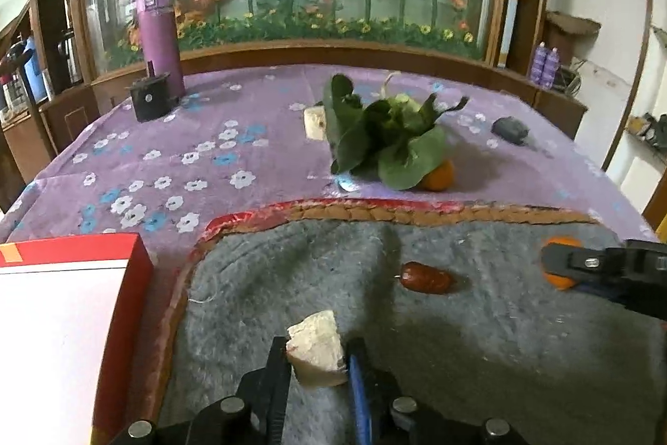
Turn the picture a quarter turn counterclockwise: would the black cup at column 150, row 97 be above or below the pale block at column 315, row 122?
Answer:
Below.
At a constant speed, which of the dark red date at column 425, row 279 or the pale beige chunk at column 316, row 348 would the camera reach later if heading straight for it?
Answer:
The dark red date.
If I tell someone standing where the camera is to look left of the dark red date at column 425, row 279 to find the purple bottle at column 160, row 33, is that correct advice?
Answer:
Yes.
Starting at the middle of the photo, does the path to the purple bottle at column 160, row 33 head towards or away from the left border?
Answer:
Towards.
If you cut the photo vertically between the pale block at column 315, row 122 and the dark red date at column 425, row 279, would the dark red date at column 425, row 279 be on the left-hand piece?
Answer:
No.
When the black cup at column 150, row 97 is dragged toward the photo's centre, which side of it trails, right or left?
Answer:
Left.
